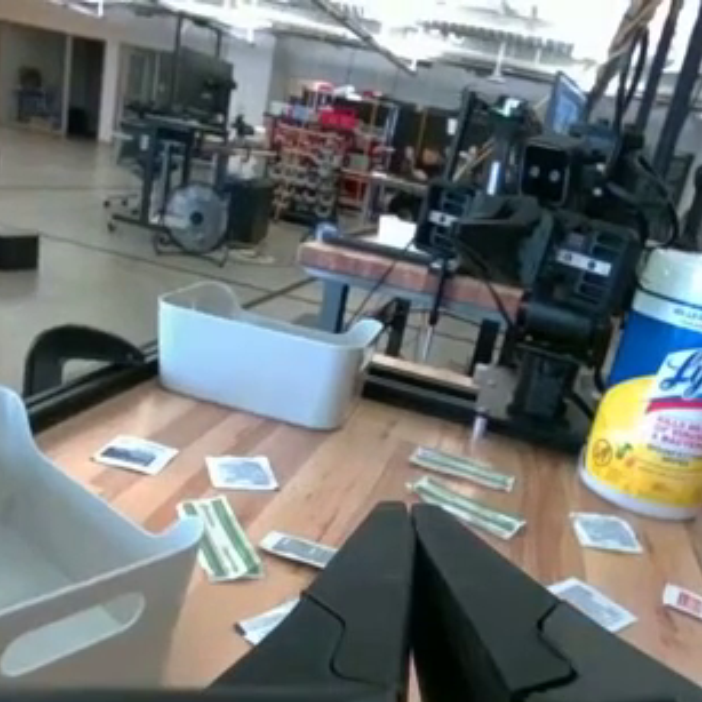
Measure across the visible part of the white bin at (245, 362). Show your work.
Real size ~ 19.1 cm
Opposite edges: (158, 331), (363, 379)
Size in pixels = sqrt((363 - 158)**2 + (379 - 331)**2) = 211 px
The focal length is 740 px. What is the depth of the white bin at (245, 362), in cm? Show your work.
Depth = focal length * real size / size in pixels = 740 * 19.1 / 211 = 67.0 cm
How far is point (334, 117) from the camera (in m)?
4.416
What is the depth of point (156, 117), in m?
4.401
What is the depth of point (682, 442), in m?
0.600
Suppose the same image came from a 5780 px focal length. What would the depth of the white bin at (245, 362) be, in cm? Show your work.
Depth = focal length * real size / size in pixels = 5780 * 19.1 / 211 = 523.2 cm
